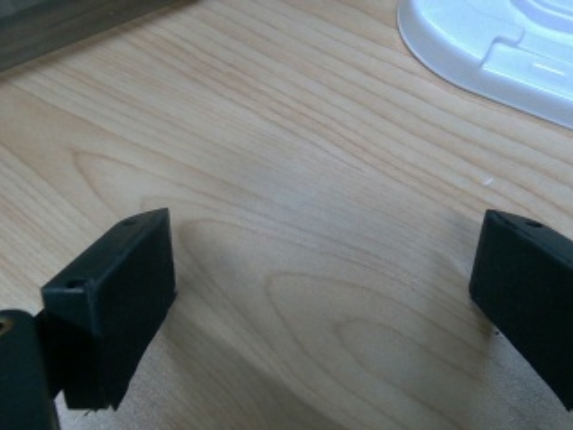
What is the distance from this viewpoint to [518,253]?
7.6 centimetres

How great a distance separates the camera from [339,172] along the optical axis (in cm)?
12.0

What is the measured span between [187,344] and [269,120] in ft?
0.245

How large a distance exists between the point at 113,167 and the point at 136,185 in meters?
0.011

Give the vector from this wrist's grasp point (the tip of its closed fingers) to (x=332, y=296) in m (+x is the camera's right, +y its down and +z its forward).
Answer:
(0.004, 0.015, -0.011)

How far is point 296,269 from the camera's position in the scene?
0.345ft

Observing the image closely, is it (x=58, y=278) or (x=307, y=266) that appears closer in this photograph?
(x=58, y=278)

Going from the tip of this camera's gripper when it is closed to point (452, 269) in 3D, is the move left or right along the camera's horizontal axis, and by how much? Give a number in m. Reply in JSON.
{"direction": "right", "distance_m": 0.036}

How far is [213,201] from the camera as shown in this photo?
0.380ft

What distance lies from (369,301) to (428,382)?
23mm

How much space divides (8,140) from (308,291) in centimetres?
11.1

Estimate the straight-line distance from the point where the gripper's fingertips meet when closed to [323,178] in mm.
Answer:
19

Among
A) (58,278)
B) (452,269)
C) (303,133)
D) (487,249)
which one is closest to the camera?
(58,278)

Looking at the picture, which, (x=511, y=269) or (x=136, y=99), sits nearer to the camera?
(x=511, y=269)

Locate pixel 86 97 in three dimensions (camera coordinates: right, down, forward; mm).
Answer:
(-71, -42, 137)

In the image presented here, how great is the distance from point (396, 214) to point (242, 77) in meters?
0.074

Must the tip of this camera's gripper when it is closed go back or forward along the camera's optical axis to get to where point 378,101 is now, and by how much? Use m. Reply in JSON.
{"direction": "forward", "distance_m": 0.021}

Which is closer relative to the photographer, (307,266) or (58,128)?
(307,266)

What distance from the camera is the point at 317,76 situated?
14.0 centimetres

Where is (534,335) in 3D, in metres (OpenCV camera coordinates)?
(0.046, 0.022, 0.072)

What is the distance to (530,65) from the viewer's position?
0.419 ft

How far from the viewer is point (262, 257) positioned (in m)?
0.107

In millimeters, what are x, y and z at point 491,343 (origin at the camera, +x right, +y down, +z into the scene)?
(51, 32, 96)

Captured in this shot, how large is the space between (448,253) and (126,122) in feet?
0.360

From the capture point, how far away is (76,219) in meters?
0.113

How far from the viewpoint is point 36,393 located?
46 millimetres

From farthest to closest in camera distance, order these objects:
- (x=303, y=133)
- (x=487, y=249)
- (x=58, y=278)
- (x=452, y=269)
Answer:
(x=303, y=133) → (x=452, y=269) → (x=487, y=249) → (x=58, y=278)
